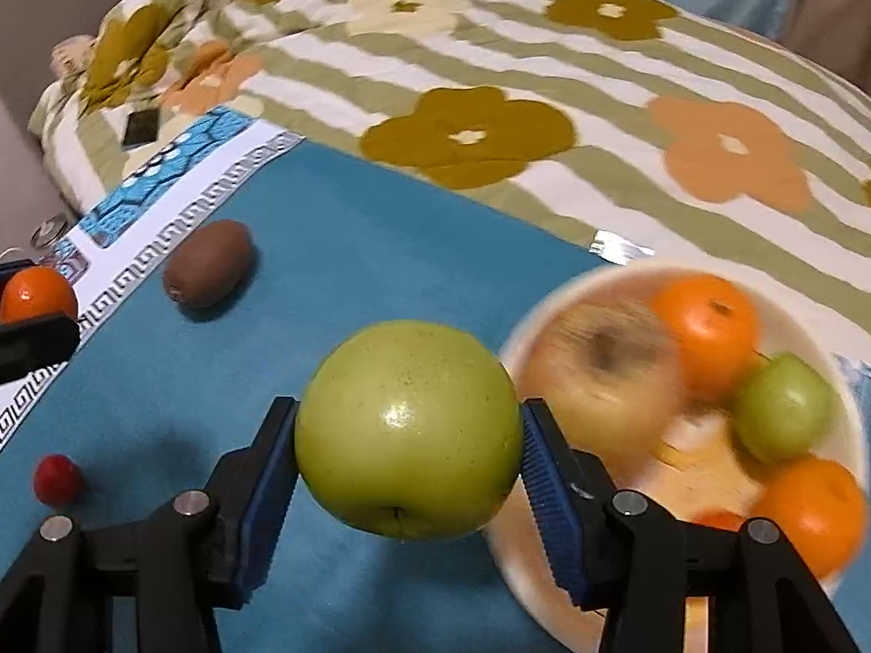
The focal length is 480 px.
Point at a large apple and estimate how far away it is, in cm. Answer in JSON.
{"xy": [407, 437], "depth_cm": 8.9}
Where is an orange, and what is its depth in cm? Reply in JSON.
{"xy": [710, 317], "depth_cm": 18.0}
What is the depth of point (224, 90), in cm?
85.5
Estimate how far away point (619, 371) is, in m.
0.159
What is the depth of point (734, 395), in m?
0.183
